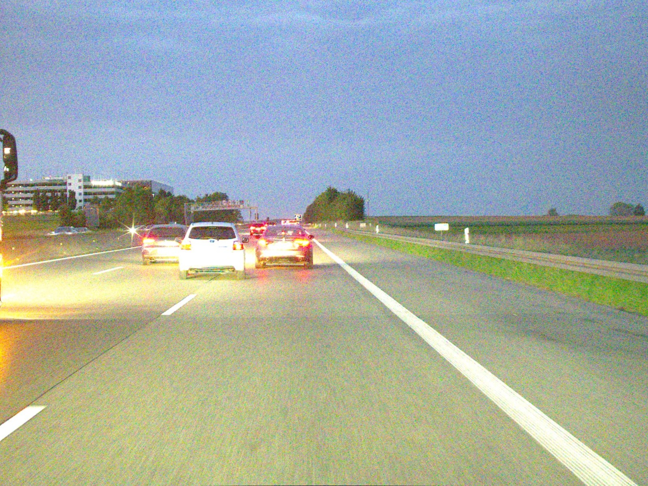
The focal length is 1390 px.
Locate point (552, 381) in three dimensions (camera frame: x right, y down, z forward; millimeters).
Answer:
(2154, 1300, 13096)

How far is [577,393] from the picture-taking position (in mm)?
12269

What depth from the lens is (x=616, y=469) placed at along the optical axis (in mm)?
8548

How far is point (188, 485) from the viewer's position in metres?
7.96

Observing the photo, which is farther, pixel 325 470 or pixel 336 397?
pixel 336 397

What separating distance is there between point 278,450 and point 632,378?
5.35 meters

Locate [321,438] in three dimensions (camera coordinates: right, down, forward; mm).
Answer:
(-15, 1365, 9746)

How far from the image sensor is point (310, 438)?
9.60 m

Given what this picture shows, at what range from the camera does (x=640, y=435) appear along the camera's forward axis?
986 centimetres

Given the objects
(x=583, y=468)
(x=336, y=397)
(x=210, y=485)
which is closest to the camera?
(x=210, y=485)

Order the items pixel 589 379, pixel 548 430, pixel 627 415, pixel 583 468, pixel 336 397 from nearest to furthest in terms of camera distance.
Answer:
pixel 583 468, pixel 548 430, pixel 627 415, pixel 336 397, pixel 589 379

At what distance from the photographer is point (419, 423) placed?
1039 centimetres

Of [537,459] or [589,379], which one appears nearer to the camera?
[537,459]

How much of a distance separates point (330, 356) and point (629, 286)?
38.2 feet

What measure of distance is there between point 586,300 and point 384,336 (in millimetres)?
9323

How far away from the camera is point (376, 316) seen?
871 inches

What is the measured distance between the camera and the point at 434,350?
16.3m

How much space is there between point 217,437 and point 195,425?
597mm

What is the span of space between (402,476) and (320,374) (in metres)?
5.37

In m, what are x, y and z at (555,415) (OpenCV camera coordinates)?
(1.83, 1.35, 10.97)

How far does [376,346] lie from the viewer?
1672cm

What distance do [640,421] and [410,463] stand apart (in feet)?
8.55

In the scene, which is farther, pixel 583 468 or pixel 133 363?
pixel 133 363
